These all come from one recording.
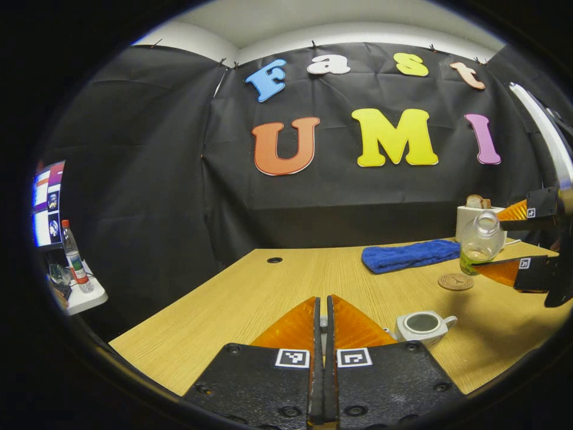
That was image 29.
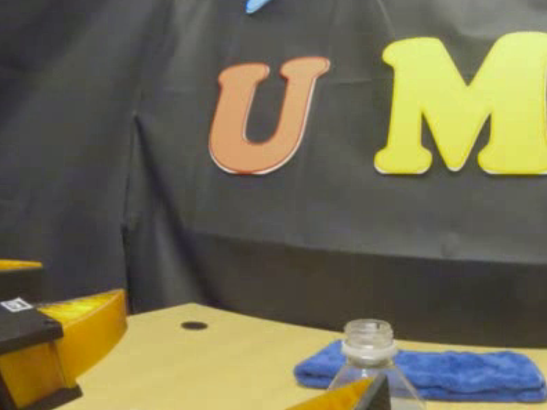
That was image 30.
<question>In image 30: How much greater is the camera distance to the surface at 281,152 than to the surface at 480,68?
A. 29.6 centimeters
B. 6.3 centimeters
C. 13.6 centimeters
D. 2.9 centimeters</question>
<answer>A</answer>
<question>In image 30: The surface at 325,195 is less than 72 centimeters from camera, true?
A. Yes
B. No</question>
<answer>B</answer>
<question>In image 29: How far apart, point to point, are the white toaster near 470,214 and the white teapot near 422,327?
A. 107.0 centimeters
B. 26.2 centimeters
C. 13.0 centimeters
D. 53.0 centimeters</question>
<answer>D</answer>
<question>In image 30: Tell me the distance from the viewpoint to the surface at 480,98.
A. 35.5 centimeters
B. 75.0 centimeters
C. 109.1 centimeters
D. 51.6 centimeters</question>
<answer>B</answer>
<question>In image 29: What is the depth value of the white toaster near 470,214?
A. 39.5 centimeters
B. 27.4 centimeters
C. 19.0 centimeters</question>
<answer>A</answer>
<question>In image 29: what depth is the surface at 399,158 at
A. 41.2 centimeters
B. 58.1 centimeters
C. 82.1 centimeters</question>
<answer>B</answer>
